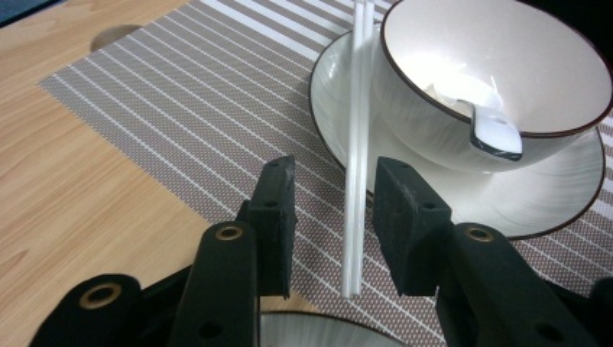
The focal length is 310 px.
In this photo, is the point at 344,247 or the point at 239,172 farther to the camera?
the point at 239,172

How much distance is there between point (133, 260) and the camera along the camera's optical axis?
160 mm

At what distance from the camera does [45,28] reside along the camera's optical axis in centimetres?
25.6

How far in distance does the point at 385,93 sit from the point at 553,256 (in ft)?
0.44

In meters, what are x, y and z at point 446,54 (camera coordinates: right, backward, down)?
(0.089, -0.199, -0.076)

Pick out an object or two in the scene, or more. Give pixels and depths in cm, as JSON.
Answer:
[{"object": "white chopsticks", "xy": [357, 161], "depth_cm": 15.5}, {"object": "bowl", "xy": [498, 80], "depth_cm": 19.5}, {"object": "plate", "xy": [564, 195], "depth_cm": 17.3}, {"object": "white spoon", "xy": [496, 133], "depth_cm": 10.8}]

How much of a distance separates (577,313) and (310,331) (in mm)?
83

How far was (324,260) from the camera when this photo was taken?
0.548 feet

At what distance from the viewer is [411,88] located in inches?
5.42

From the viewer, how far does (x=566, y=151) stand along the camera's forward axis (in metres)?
0.19

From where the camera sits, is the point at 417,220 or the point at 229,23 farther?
the point at 229,23

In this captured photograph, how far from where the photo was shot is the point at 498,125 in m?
0.11

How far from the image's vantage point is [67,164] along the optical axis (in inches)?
7.43

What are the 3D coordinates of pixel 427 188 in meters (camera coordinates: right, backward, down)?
(0.032, -0.085, 0.004)

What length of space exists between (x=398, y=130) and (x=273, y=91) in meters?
0.11

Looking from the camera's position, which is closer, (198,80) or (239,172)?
(239,172)

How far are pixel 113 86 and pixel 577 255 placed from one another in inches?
12.52

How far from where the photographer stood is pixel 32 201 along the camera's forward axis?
0.17m
